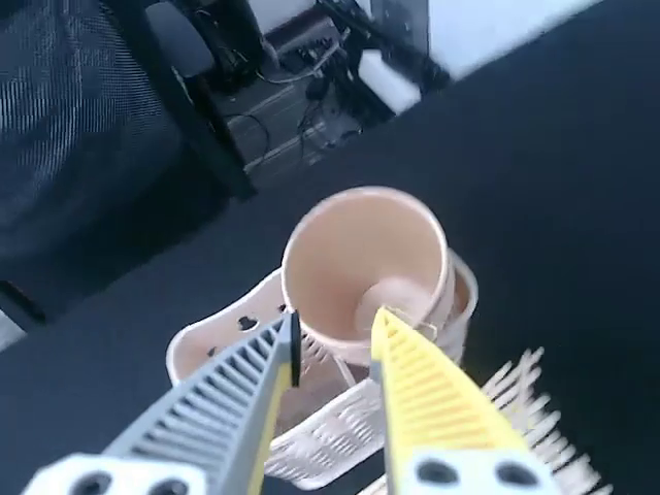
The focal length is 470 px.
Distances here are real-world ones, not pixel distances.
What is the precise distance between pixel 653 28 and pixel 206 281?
49.4 centimetres

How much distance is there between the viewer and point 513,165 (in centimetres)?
41.9

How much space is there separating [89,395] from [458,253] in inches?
13.60

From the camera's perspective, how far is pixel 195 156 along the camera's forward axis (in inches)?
28.16

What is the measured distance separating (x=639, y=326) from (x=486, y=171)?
171 mm

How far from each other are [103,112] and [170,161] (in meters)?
0.12

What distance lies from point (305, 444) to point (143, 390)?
0.682 ft

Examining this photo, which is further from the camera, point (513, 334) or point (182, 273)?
point (182, 273)

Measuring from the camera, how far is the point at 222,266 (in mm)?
449

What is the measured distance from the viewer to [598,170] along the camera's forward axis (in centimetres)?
39.6

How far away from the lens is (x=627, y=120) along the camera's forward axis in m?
0.41

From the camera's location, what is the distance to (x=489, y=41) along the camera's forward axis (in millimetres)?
1015

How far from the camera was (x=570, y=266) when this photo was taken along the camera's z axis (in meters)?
0.36

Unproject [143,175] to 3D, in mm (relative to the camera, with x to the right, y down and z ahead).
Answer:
(-251, -95, 676)

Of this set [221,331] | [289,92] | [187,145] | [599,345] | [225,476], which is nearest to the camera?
[225,476]

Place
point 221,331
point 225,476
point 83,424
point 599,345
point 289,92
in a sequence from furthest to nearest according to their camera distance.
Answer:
1. point 289,92
2. point 83,424
3. point 599,345
4. point 221,331
5. point 225,476

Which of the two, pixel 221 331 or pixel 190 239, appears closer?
pixel 221 331

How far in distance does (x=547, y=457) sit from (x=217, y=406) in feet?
0.98

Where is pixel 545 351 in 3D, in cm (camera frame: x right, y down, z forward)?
(16.4, 7.9, 34.2)

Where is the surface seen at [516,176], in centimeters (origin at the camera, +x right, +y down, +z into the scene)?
(17.4, -5.7, 41.3)

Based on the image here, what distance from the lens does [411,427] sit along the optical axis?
0.280 ft

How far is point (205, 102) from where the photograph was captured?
0.74m

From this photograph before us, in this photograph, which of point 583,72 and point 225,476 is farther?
point 583,72
